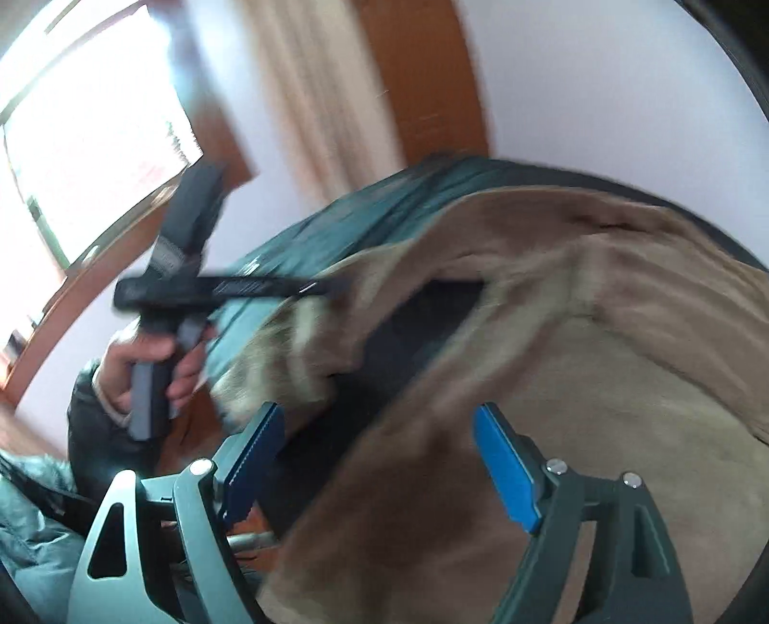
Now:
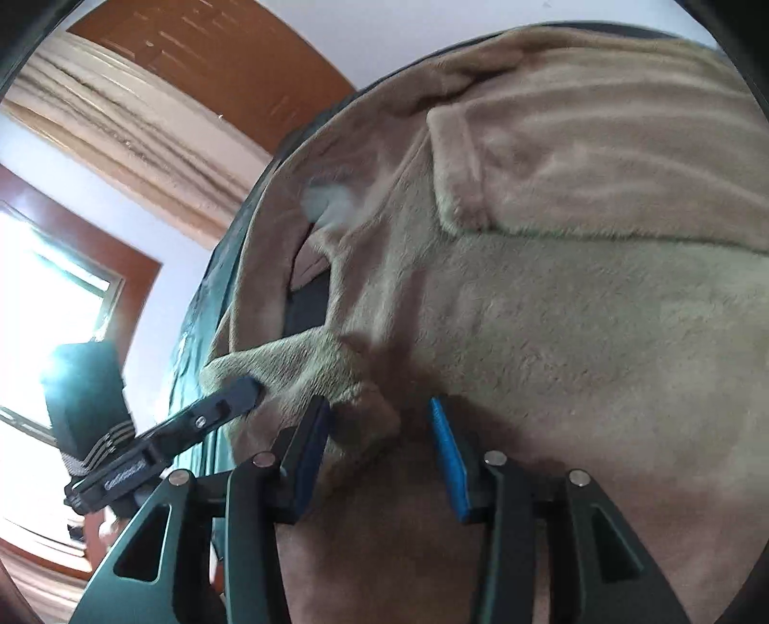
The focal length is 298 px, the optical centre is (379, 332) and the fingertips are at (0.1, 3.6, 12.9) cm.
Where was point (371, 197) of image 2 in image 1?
[528, 258]
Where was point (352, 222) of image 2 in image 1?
[512, 266]
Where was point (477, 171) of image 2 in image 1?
[605, 287]
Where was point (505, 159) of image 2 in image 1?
[619, 288]
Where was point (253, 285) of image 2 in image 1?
[411, 264]
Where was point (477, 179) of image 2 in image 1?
[604, 291]
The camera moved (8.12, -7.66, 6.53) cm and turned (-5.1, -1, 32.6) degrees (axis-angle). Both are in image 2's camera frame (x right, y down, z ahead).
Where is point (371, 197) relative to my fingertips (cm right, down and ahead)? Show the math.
Match in image 1: (528, 258)
Lens distortion: too large to triangulate
Depth ≈ 19.4 cm
Right of the camera ≈ -0.6 cm
Down from the camera ≈ -9.5 cm
From the fingertips = (right, down, depth) - fingertips = (-0.6, -9.5, 19.4) - (0.1, 3.6, 12.9) = (-0.7, -13.1, 6.5) cm
If I closed now, would that point be between the fingertips? no
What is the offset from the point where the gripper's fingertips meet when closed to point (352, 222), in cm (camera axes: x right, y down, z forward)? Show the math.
Match in image 1: (512, 266)
Lens distortion: too large to triangulate
Depth ≈ 19.3 cm
Right of the camera ≈ -1.9 cm
Down from the camera ≈ -7.5 cm
From the fingertips = (right, down, depth) - fingertips = (-1.9, -7.5, 19.3) - (0.1, 3.6, 12.9) = (-2.0, -11.1, 6.4) cm
If I closed now, would that point be between the fingertips? no
